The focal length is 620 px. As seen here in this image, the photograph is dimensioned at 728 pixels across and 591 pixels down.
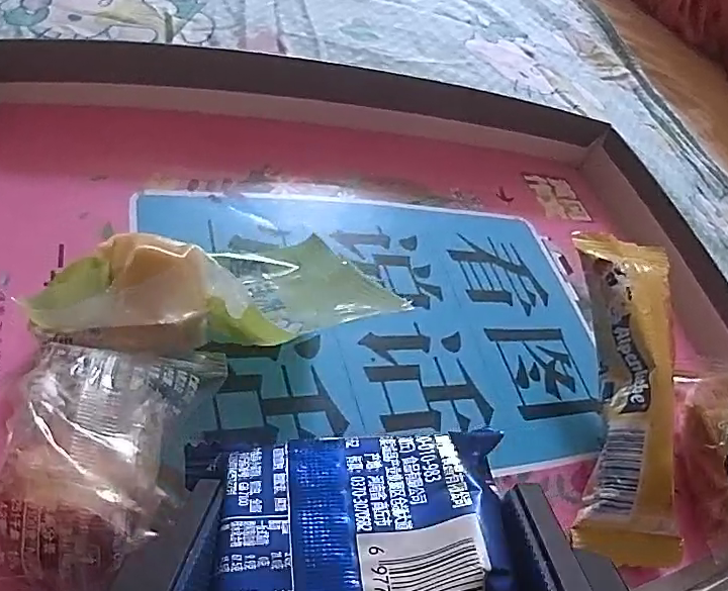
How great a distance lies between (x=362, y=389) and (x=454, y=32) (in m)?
0.29

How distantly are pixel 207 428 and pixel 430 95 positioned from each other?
0.18 meters

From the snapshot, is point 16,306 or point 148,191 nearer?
point 16,306

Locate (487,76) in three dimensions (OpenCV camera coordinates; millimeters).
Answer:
(75, -135, 361)

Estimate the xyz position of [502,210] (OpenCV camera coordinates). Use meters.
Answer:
(0.061, -0.038, 0.270)

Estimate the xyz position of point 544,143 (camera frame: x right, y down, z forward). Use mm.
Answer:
(92, -79, 307)

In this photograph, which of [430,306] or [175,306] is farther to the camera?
[430,306]

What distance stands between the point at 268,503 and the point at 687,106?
550mm

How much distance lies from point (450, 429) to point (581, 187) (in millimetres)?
183

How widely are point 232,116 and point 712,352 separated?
230 millimetres

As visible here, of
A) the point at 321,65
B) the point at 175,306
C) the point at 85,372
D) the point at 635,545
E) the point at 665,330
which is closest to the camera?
the point at 85,372

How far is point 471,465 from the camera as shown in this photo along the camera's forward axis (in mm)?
116

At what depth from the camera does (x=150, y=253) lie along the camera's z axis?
0.14 m

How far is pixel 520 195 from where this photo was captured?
282mm

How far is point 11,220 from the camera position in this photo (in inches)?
6.79

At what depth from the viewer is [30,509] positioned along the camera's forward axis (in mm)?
104

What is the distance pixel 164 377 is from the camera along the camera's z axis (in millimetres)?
135

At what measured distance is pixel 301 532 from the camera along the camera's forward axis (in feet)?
0.33

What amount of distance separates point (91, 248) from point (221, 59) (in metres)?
0.09

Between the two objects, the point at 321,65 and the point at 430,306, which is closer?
the point at 430,306

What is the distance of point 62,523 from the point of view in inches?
4.09

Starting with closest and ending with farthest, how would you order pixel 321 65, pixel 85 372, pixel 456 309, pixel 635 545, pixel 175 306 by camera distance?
1. pixel 85 372
2. pixel 175 306
3. pixel 635 545
4. pixel 456 309
5. pixel 321 65

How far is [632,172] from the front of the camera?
297 millimetres
